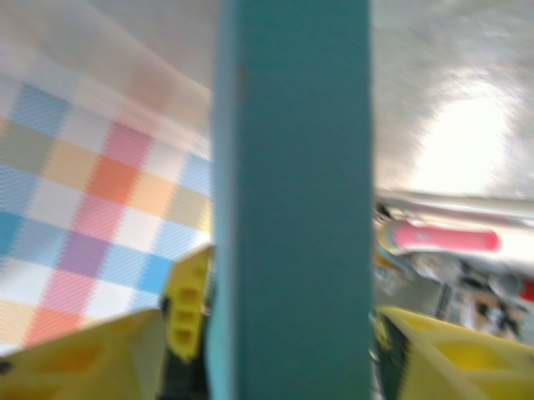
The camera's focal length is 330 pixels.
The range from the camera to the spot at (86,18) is 200 millimeters.
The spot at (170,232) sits 775 millimeters from the camera.
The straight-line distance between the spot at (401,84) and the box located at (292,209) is 113 millimeters.
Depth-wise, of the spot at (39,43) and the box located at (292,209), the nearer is the box located at (292,209).
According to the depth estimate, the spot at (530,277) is 584 millimeters from the camera.
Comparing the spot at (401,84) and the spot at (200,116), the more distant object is the spot at (200,116).
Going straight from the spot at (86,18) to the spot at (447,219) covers 401 millimeters.
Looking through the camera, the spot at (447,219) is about 387 millimeters away.
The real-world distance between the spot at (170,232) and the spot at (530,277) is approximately 729 millimeters.
